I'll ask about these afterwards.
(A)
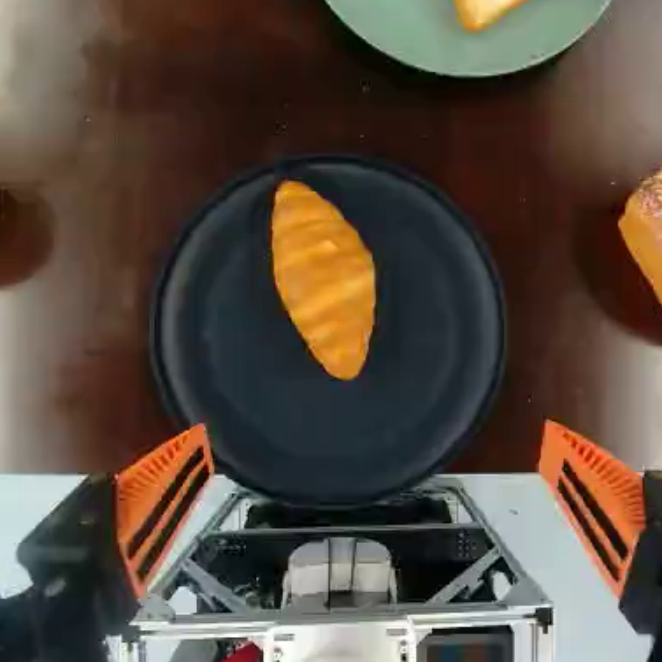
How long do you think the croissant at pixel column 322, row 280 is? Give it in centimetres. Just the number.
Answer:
12.6
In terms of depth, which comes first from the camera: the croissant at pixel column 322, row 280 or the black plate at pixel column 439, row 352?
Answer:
croissant
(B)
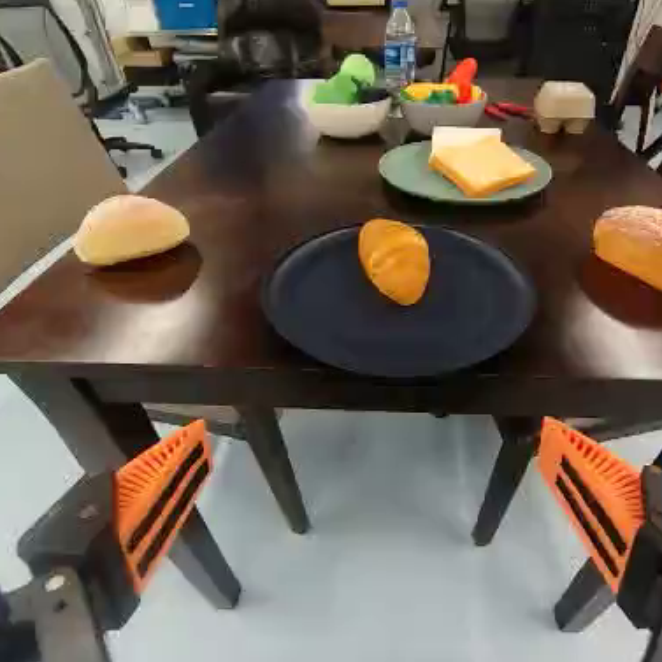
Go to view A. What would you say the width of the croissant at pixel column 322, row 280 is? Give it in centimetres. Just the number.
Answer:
6.8
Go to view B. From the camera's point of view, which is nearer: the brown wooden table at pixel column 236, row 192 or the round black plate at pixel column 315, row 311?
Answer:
round black plate
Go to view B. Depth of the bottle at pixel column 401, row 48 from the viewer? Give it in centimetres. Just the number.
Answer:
82.0
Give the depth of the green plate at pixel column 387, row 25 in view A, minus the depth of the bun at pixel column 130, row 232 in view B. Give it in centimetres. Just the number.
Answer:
-12.0
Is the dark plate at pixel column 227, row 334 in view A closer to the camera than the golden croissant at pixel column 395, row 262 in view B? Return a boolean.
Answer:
True
